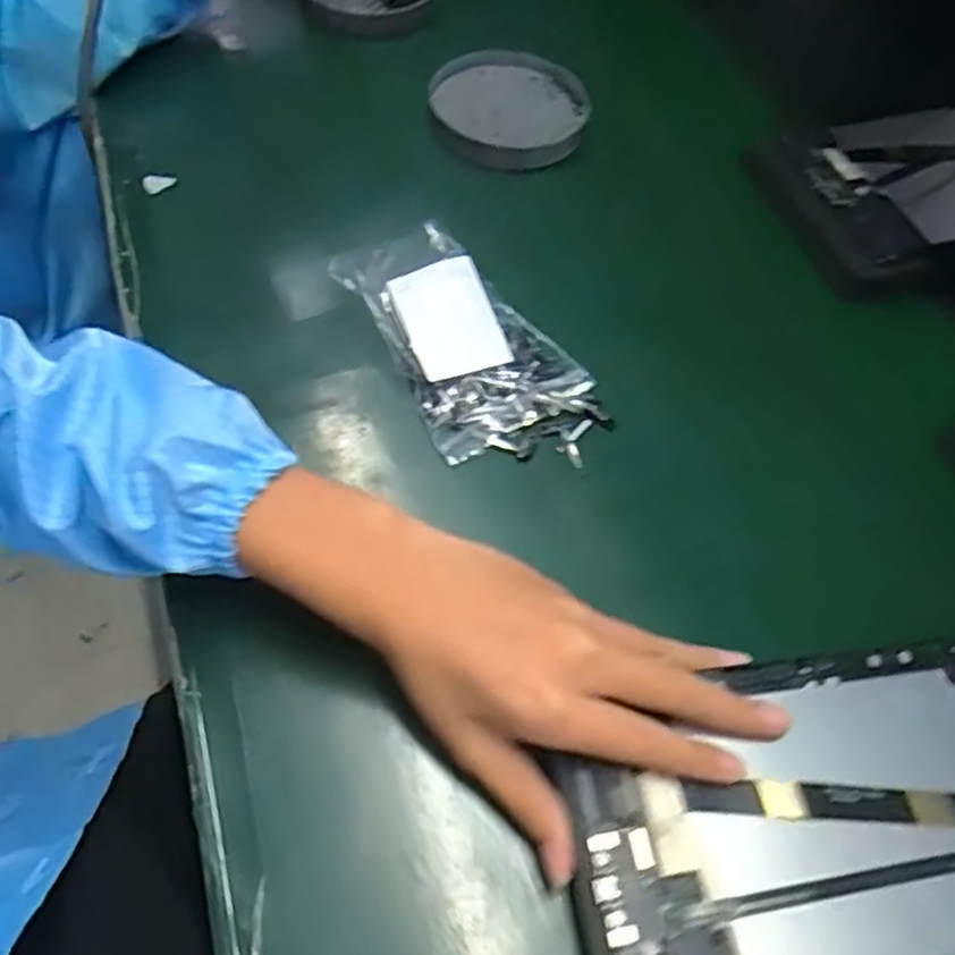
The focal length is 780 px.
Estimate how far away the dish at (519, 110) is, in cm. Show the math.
Edges: (428, 109), (591, 109)
True size ~ 12.1 cm
Apparent size = 591 - 428 = 163 px
Distance from the camera = focal length * true size / apparent size = 780 * 12.1 / 163 = 57.9 cm
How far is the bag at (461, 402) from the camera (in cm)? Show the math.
Edges: (426, 221), (578, 469)
True size ~ 16.4 cm
Apparent size = sqrt((578 - 426)**2 + (469 - 221)**2) = 291 px
Distance from the camera = focal length * true size / apparent size = 780 * 16.4 / 291 = 44.0 cm
